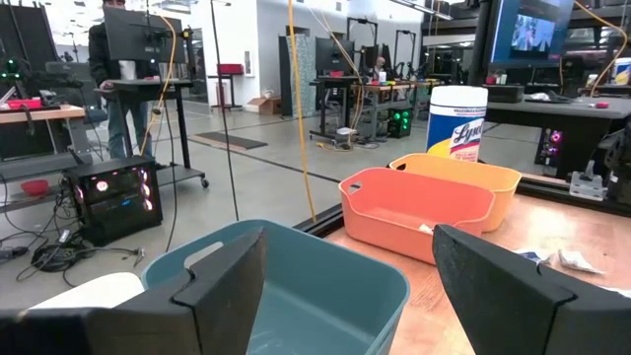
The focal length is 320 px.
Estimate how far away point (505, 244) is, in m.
0.48
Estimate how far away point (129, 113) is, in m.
2.54
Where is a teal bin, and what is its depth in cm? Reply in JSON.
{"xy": [333, 299], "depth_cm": 32.1}
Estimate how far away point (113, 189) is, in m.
1.79
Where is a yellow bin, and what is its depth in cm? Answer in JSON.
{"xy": [494, 177], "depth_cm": 58.4}
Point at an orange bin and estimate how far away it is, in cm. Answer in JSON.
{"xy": [395, 201], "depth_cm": 56.2}
